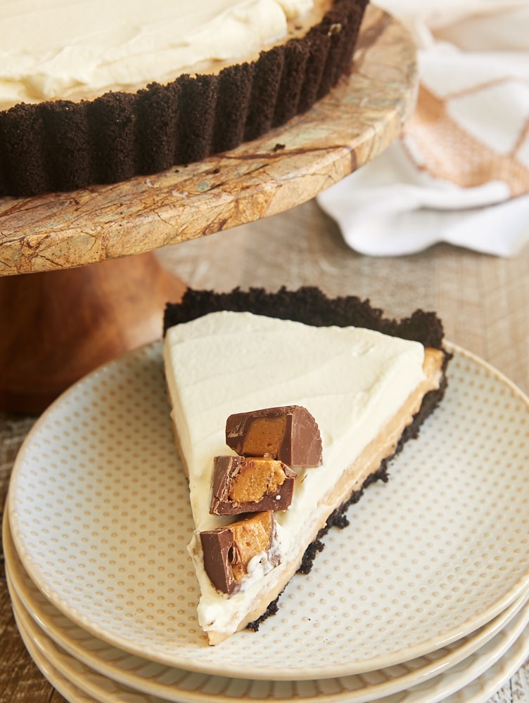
the cream filling layer near (271, 379) width (real) (centimetres) ... 7
real distance the chocolate candy piece near (276, 435) to the cream filling layer near (271, 379) (centimetres) ... 4
